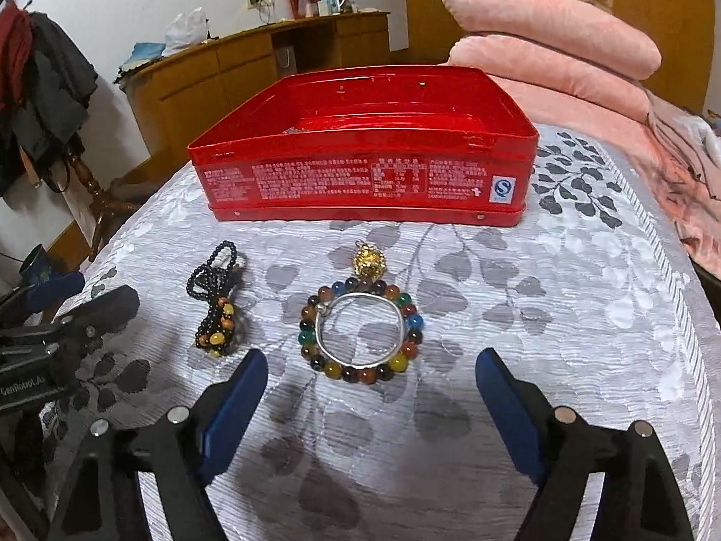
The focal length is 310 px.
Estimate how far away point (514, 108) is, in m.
0.195
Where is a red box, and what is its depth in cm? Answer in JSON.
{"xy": [391, 143], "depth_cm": 16.7}
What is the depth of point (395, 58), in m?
2.925
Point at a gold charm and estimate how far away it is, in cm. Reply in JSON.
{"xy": [369, 260], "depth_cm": 18.0}
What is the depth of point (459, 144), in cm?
16.0
